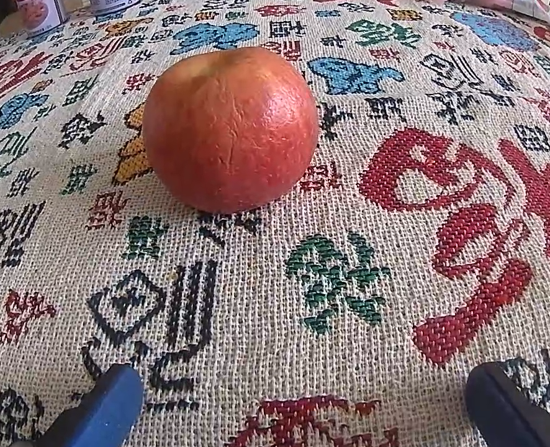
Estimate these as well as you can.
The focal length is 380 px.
**What's the spatial distance between the apple at pixel (231,130) and the spot at pixel (462,261) (cm)? Round it.**
About 9cm.

**Work out how far the apple at pixel (231,130) is from the camera's viewpoint. [cm] Round it.**
About 12cm.

**Tell me whether the spot at pixel (462,261) is closer to the camera than the spot at pixel (346,103).**
Yep.

**Estimate the distance that separates the spot at pixel (125,380) and the spot at pixel (264,435). [cm] Round it.**
About 4cm.

**From the camera, how far is the spot at pixel (143,270) (cm)? Round it.**
About 14cm.

**please estimate depth for the spot at pixel (36,85)
[cm] Round it.**
About 28cm.

**How much depth separates the spot at pixel (125,380) from the spot at pixel (531,205) (cm)? Round it.**
About 5cm.

